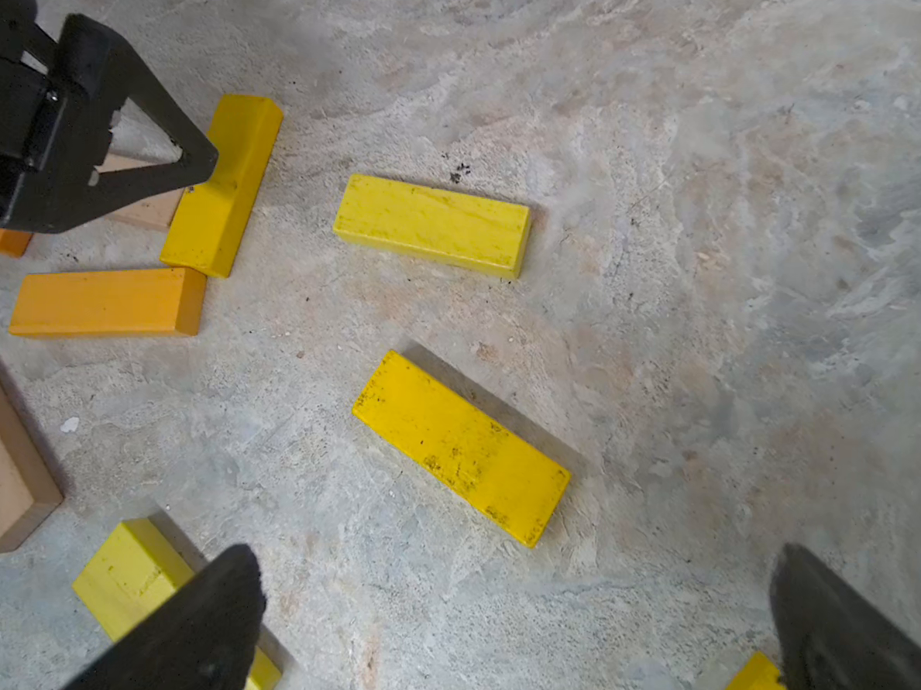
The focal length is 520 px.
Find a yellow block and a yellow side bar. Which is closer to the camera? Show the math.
Yellow block: at (480, 460), depth: about 20.9 cm
Yellow side bar: at (207, 231), depth: about 26.3 cm
Depths: 20.9 < 26.3
Closer to the camera: yellow block
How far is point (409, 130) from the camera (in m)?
0.28
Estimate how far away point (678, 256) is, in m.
0.24
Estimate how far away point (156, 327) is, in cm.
24.9
